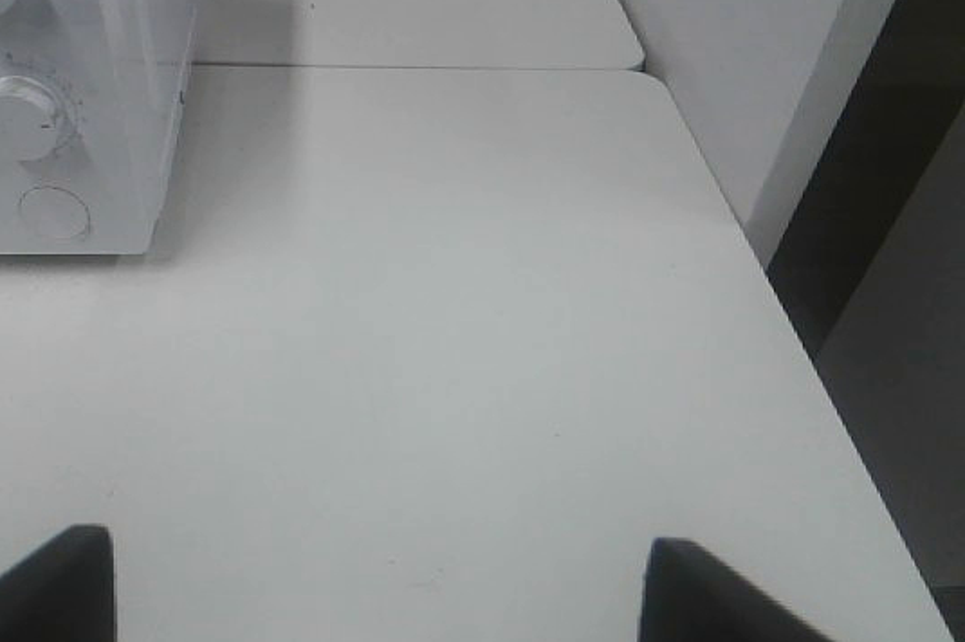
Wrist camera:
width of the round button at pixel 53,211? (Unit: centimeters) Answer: 3.5cm
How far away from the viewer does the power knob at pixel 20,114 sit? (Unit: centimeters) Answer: 41.9cm
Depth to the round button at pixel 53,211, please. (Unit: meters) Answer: 0.476m
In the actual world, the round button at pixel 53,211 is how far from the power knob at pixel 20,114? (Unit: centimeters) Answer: 6.8cm
